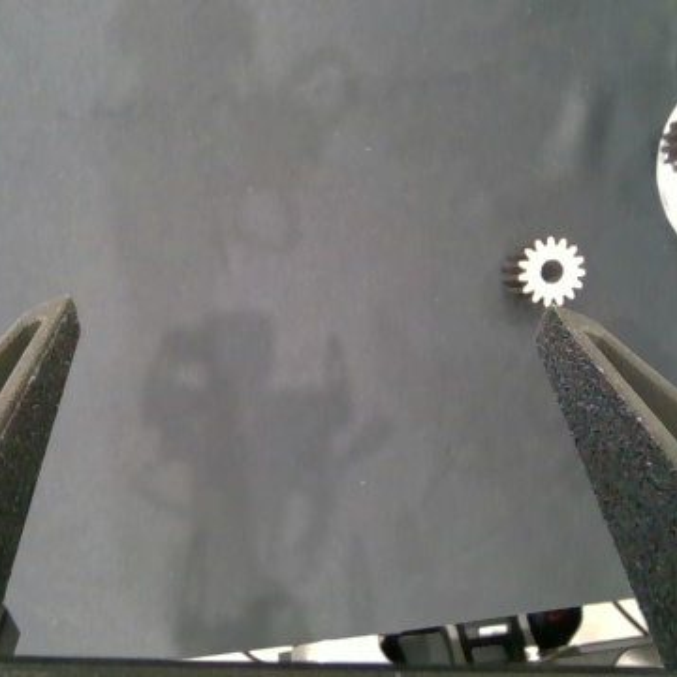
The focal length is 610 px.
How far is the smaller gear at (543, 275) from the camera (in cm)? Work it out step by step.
True span ~ 4.4 cm
Edge pixels: (517, 292), (578, 255)
Span in the image = sqrt((578 - 517)**2 + (292 - 255)**2) = 71 px
Depth = focal length * true span / span in the image = 610 * 4.4 / 71 = 37.8 cm
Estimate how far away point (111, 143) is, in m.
0.38
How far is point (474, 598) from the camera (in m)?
0.41
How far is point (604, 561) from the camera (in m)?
0.41
